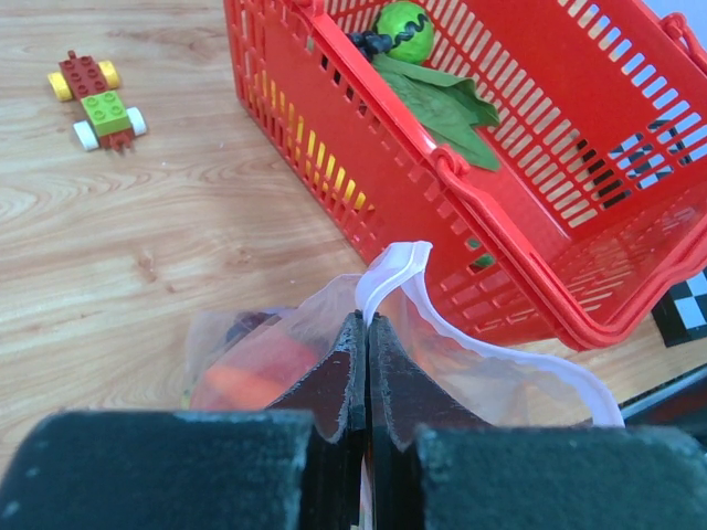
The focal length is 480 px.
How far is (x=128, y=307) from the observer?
443mm

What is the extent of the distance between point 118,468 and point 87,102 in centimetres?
50.8

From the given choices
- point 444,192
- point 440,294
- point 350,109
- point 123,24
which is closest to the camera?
point 444,192

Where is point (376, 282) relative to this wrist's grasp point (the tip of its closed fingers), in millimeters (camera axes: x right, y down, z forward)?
(2, -13, 1)

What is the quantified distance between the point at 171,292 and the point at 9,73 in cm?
28.8

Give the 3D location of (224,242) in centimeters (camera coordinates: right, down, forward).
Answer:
(-12.9, -2.3, 48.8)

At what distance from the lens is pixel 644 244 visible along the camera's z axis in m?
0.38

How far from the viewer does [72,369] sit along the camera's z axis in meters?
0.41

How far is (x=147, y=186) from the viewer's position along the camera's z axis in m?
0.49

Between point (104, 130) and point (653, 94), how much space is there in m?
0.53

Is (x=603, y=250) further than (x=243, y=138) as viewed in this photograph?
No

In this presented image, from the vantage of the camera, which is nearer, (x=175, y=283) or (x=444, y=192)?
(x=444, y=192)

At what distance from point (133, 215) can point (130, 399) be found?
0.577 feet

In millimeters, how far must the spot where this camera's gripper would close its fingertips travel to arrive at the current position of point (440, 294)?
268

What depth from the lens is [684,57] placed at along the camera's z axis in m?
0.41

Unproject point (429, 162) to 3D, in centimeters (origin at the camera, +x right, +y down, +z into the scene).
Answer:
(4.7, -6.3, 29.3)

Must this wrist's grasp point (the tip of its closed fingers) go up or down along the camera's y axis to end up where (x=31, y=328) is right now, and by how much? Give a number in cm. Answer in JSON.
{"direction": "down", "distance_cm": 3.6}

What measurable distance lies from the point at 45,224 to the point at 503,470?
51.6 cm

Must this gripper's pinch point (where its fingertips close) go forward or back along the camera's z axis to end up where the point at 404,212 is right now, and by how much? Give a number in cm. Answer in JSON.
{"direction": "forward", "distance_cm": 22.6}

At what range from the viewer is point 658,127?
464 millimetres

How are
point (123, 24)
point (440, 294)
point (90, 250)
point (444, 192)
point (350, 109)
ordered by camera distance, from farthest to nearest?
point (123, 24) > point (90, 250) > point (440, 294) > point (350, 109) > point (444, 192)

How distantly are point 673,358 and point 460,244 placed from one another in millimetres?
426

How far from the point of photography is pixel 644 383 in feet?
1.82

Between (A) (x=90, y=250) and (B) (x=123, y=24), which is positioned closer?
(A) (x=90, y=250)

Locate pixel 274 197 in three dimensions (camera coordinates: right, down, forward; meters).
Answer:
(-0.085, -0.073, 0.521)

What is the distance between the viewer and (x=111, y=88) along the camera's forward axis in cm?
51.0

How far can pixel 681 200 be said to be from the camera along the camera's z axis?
0.43 meters
